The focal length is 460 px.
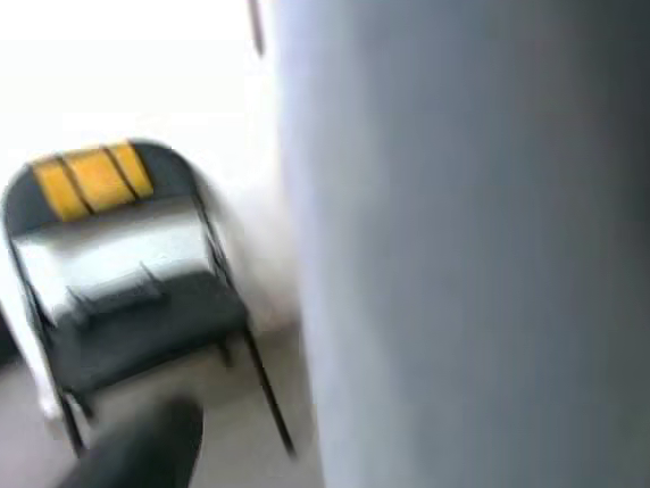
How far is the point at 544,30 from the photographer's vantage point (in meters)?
0.082

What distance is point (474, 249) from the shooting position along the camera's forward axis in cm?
6.3

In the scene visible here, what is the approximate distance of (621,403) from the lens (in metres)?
0.040

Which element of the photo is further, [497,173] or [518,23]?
[518,23]

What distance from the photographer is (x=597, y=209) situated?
65mm

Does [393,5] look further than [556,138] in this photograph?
Yes

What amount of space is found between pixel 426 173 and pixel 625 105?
0.100ft

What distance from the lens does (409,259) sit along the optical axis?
0.072 metres

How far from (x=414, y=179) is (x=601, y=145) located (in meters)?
0.027

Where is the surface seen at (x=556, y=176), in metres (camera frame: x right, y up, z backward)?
(0.033, 0.010, -0.067)

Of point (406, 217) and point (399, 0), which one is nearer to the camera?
point (406, 217)

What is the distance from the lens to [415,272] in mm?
71

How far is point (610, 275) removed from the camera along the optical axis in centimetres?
5.8

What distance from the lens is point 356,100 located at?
0.116 meters

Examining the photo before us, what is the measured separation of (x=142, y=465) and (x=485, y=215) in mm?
88

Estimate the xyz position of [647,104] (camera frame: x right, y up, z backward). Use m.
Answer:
(0.060, 0.026, -0.087)

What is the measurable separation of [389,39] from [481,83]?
26mm
